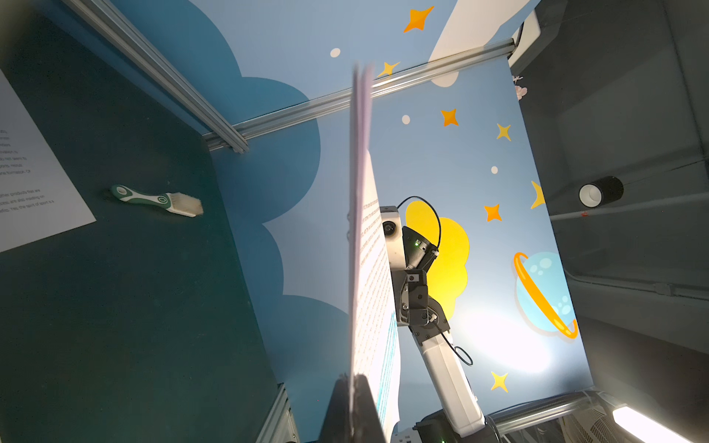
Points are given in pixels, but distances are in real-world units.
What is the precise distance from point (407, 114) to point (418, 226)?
12.30 inches

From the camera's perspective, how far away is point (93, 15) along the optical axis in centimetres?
30.8

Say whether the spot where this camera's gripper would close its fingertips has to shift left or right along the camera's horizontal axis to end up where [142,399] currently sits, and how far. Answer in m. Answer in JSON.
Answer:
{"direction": "left", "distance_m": 0.265}

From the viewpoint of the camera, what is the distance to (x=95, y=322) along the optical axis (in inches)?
11.31

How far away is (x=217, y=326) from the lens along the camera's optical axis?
515 millimetres

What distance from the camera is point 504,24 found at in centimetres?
64.2

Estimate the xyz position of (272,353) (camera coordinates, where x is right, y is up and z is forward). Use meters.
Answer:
(-0.229, -0.309, 0.736)

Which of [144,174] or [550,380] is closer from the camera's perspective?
[144,174]

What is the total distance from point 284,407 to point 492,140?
0.95 meters

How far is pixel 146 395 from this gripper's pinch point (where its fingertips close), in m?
0.38

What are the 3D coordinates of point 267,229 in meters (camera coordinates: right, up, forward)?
(-0.243, 0.032, 0.729)

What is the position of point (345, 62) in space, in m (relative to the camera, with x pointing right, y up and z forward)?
(-0.010, 0.405, 0.602)

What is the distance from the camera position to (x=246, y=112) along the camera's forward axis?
0.66 m

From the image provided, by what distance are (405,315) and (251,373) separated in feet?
1.53

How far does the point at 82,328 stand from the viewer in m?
0.27

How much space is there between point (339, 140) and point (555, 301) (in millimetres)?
805

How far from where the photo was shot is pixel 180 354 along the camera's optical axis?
397mm

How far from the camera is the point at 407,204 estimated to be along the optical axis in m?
0.74

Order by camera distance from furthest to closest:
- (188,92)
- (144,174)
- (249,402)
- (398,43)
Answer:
(398,43) → (249,402) → (188,92) → (144,174)

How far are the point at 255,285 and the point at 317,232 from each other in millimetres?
231

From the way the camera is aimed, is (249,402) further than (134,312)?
Yes

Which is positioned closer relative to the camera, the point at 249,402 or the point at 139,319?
the point at 139,319

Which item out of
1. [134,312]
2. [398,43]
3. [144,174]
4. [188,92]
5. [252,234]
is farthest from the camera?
[252,234]

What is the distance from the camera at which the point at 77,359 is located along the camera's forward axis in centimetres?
26.0

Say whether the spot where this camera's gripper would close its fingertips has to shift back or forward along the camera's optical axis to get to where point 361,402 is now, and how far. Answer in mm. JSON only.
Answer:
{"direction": "back", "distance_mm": 17}

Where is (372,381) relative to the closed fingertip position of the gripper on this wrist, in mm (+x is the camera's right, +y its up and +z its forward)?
(10, -6, 12)

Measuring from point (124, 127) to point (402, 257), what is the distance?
0.49 meters
